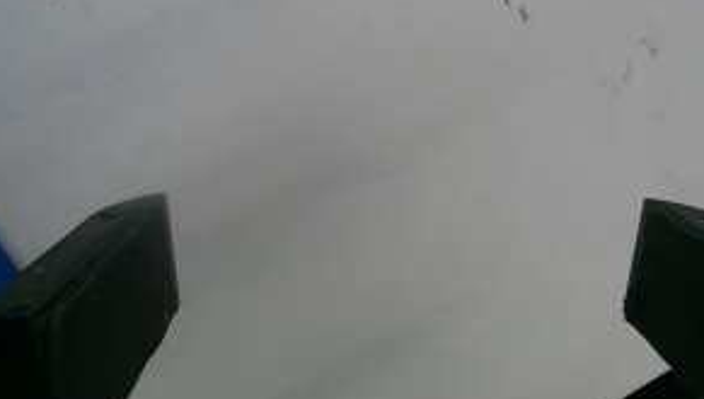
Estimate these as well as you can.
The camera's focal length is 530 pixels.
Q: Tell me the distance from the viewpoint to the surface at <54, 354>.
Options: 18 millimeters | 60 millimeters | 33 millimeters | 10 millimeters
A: 60 millimeters
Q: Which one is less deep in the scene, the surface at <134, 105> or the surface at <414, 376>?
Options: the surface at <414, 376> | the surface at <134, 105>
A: the surface at <134, 105>
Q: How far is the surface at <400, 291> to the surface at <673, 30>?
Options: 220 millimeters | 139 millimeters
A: 139 millimeters
